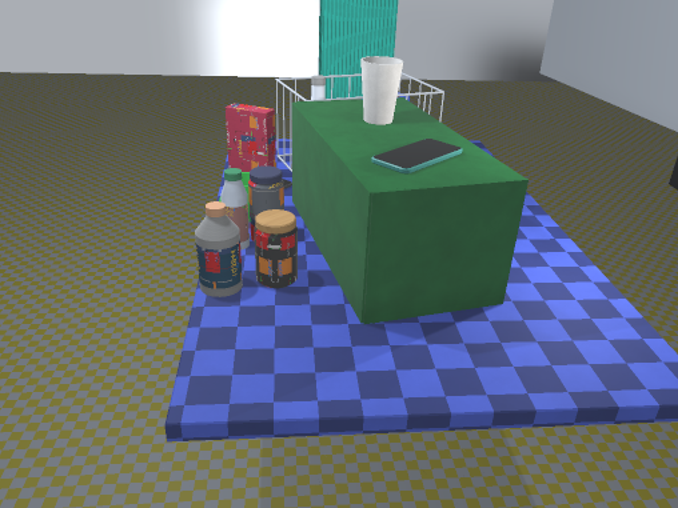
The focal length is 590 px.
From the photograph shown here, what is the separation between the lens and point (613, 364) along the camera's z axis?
2.692ft

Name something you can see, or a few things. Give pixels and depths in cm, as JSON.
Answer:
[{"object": "jar", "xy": [275, 248], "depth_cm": 92.5}, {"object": "box", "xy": [250, 136], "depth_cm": 122.9}, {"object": "bottle", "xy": [218, 252], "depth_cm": 90.1}]

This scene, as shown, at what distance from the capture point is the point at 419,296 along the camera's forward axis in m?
0.891

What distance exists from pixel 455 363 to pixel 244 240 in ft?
1.501

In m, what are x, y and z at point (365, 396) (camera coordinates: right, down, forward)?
(0.033, 0.181, 0.747)

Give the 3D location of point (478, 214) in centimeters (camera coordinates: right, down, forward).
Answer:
(20.0, -5.7, 85.0)

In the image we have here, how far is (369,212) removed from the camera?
2.625 ft

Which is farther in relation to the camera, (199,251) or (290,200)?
(290,200)

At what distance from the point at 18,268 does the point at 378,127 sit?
6.062 ft

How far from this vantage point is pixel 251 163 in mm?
1256

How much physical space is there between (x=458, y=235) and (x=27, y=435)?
1.324 metres

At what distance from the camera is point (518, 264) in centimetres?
106.5

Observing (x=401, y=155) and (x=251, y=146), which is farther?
(x=251, y=146)

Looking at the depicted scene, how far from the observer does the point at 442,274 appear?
2.896 ft

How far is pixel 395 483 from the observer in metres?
1.464

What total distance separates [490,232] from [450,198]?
96mm

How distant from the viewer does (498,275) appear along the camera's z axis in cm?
91.6

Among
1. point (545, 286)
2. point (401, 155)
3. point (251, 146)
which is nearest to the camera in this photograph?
point (401, 155)
